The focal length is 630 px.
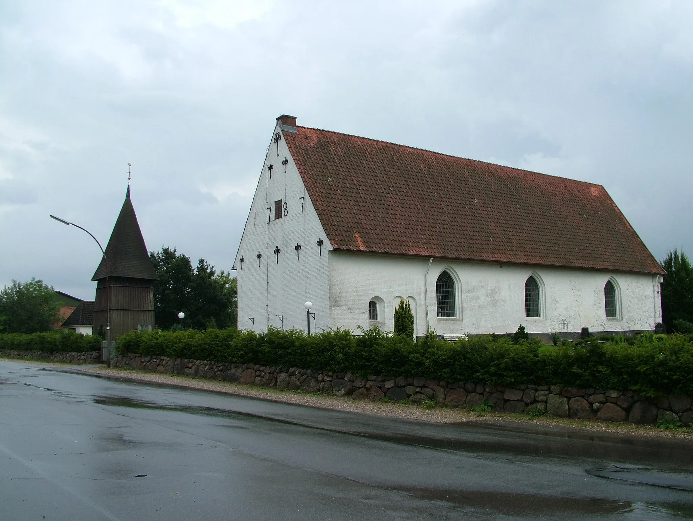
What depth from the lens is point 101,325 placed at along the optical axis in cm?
4541

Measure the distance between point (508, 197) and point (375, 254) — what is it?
11.2 metres

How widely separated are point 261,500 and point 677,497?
4475 mm

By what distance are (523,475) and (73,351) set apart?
116ft

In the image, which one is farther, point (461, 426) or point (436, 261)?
point (436, 261)

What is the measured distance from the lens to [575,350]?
12.5 meters

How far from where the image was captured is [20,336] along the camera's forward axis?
47219 millimetres

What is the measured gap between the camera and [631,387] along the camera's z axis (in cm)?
1158

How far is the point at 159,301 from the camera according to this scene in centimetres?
5941

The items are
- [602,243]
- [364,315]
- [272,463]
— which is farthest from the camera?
[602,243]

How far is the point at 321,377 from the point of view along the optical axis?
1755 cm

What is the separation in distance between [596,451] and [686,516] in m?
3.50

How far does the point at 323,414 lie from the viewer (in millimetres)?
13797

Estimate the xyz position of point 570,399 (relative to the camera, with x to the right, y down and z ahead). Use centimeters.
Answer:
(441, 274, 1248)

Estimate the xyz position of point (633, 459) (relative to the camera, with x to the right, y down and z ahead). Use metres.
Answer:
(4.08, 2.82, 9.01)

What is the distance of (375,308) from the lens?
1068 inches

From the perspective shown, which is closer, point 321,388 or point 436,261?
point 321,388

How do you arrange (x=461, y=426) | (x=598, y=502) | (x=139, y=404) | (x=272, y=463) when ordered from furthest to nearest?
(x=139, y=404) → (x=461, y=426) → (x=272, y=463) → (x=598, y=502)

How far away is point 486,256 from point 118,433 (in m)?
21.6

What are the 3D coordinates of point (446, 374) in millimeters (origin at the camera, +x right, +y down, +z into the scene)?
(2267, 2574, 14375)

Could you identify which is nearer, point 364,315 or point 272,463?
point 272,463

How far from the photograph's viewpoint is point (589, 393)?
40.3 feet

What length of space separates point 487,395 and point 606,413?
2608 mm
